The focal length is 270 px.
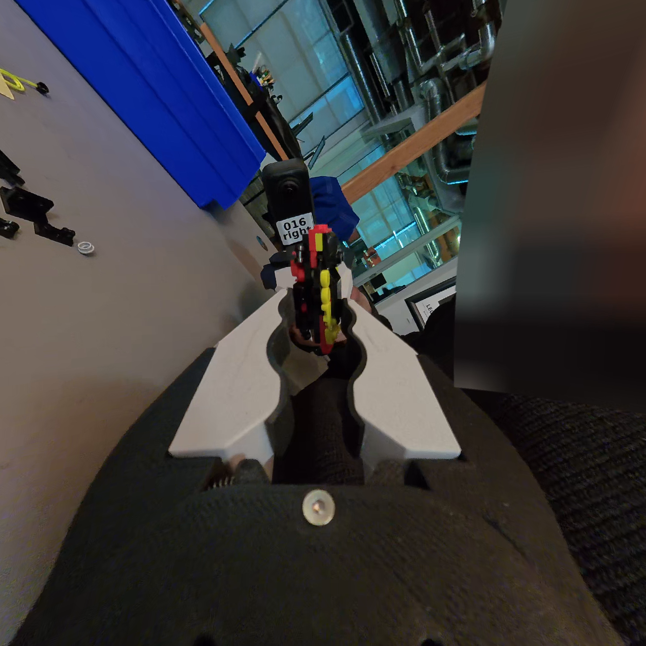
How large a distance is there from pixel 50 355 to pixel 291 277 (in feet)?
0.511

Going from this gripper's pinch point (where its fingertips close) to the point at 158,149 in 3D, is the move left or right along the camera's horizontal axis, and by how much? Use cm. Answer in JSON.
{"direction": "left", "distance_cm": 19.2}

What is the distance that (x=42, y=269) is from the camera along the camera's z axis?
0.458ft

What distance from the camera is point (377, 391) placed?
7.9 centimetres

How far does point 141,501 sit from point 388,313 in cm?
319.0

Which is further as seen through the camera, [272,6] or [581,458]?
[272,6]

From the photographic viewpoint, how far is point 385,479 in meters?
0.058

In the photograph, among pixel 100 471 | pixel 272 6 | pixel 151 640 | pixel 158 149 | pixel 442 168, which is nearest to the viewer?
pixel 151 640

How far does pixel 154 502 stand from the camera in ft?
0.178

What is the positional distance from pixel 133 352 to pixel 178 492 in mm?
134

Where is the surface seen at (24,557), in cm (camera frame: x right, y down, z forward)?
(-9.5, 7.5, 8.6)

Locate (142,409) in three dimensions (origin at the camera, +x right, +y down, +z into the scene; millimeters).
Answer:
(-98, 47, 146)

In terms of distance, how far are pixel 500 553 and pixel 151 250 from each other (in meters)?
0.269

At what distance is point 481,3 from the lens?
2086 millimetres

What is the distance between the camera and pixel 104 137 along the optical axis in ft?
0.833

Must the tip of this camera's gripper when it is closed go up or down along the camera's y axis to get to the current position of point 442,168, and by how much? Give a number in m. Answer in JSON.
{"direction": "up", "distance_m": 2.055}

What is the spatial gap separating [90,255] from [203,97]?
0.233 m

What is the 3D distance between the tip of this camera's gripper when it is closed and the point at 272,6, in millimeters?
6771

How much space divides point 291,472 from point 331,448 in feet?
0.118

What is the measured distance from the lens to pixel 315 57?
495.6cm

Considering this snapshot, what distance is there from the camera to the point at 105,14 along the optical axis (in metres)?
0.251

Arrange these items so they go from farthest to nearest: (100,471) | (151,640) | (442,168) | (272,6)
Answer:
(272,6), (442,168), (100,471), (151,640)

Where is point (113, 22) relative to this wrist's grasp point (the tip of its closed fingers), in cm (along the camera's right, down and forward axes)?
(-19.7, -26.8, 10.2)

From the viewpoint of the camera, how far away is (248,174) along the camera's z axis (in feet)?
1.101

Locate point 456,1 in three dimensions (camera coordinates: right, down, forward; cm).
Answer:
(136.1, -328.2, 276.4)

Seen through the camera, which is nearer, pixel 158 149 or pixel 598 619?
pixel 598 619

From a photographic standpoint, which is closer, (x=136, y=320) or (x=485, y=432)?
(x=485, y=432)
